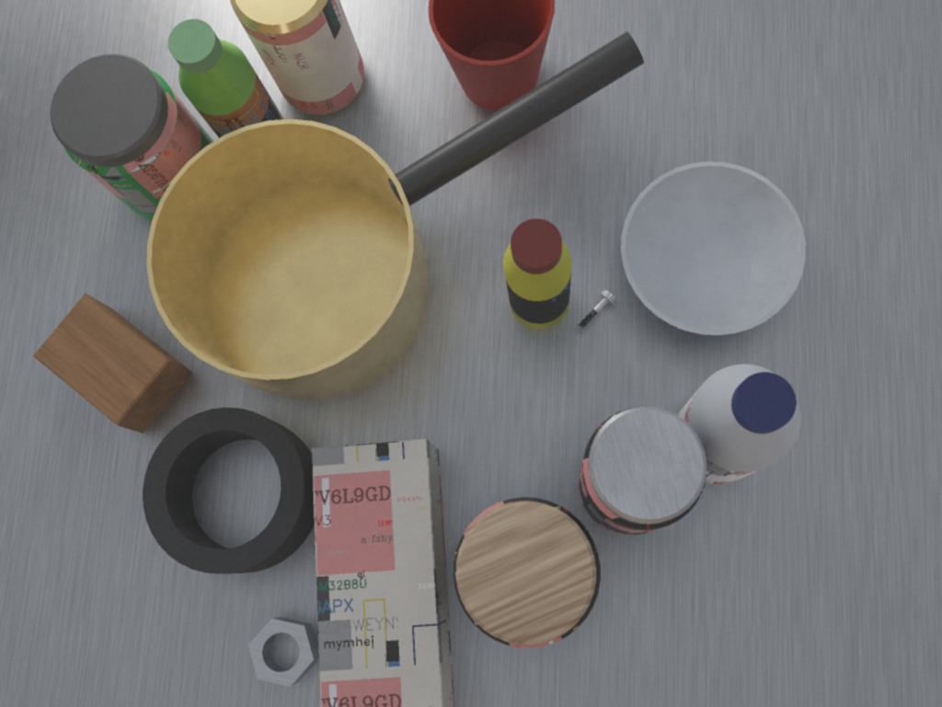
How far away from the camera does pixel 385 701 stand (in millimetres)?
577

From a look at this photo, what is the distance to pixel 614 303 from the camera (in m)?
0.674

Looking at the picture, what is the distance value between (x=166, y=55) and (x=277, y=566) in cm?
39.7

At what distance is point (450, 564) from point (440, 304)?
0.592 feet

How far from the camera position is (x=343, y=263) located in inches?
27.59

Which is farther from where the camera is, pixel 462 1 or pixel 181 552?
pixel 462 1

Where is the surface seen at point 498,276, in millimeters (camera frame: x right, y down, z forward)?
(19, -54, 693)

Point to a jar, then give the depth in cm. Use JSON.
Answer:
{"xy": [526, 573], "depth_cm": 53.7}

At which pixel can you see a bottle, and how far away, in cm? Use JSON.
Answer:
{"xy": [219, 79], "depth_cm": 62.4}

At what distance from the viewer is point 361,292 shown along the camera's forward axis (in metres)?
0.695

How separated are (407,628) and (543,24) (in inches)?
16.00

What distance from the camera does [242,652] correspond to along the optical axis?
2.145 ft

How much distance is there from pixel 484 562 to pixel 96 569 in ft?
0.982

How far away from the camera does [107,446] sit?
2.268ft

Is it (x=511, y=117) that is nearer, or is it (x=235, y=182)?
(x=511, y=117)

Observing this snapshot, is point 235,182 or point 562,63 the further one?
point 562,63

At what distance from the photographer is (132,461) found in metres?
0.688

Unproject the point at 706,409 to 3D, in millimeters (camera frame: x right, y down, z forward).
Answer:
(128, 30, 533)

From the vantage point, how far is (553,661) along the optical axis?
0.636m
